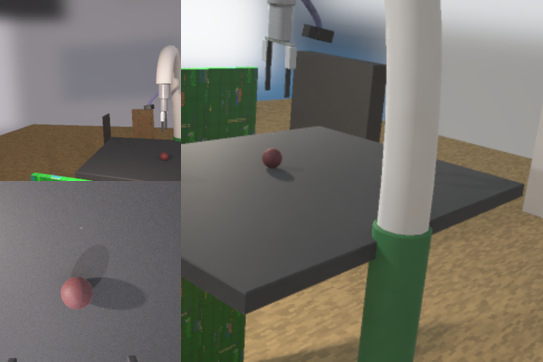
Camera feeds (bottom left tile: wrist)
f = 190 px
[INFO] dist the ball seen at 77,292 to point 37,290: 6.9 cm
[INFO] farther from viewpoint point 141,318 vs the ball seen at 77,292: point 141,318
[INFO] spatial distance point 130,332 to point 9,237: 20.7 cm
[INFO] point 37,290 depth (from camera): 26.3 cm
[INFO] depth gap point 130,332 vs point 73,301: 4.8 cm
[INFO] point 122,340 / point 73,301 distance: 10.1 cm
[INFO] distance camera to point 122,340: 27.4 cm
[INFO] lens-to-point 9,237 distance: 25.1 cm
